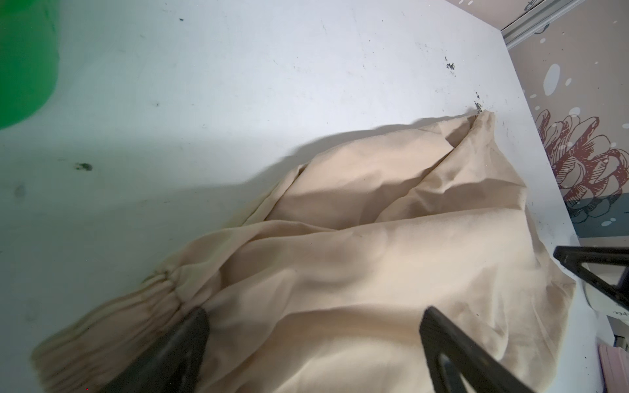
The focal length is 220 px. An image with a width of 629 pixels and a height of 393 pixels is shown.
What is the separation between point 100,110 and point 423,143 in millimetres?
255

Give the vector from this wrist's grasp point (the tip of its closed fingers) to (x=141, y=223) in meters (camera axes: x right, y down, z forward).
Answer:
(-0.092, -0.034, 0.025)

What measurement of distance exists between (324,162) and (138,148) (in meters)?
0.115

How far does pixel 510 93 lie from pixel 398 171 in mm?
488

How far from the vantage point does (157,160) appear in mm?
129

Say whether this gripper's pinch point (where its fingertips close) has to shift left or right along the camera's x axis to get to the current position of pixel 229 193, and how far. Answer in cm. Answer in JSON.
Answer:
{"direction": "left", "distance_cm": 5.4}

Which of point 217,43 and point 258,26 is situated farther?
point 258,26

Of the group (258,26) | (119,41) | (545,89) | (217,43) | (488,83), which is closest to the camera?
(119,41)

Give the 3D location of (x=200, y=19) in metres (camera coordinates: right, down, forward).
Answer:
(-0.082, -0.117, 0.162)

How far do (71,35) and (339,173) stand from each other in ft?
0.575

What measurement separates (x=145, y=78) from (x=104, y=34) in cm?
3.0

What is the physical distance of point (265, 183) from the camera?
157 millimetres

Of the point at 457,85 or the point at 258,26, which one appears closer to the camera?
the point at 258,26

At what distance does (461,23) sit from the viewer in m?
0.435

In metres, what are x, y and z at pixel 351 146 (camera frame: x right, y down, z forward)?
(0.032, -0.035, 0.181)

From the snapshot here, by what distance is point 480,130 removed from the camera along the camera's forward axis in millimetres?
303

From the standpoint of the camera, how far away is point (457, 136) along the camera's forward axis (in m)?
0.288

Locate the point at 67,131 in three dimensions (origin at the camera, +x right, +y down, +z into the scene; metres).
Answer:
(-0.125, -0.028, 0.112)

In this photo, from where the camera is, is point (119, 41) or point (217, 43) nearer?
point (119, 41)

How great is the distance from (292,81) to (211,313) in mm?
170

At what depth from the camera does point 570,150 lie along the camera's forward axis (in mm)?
528

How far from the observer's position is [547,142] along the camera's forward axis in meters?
0.559

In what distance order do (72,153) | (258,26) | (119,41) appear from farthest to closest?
(258,26), (119,41), (72,153)

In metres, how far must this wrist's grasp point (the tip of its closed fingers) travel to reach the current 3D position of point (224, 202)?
0.086

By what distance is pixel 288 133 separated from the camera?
176mm

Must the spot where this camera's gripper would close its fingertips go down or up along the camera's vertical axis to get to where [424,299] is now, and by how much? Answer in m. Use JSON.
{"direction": "down", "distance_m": 0.023}

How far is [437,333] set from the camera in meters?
0.080
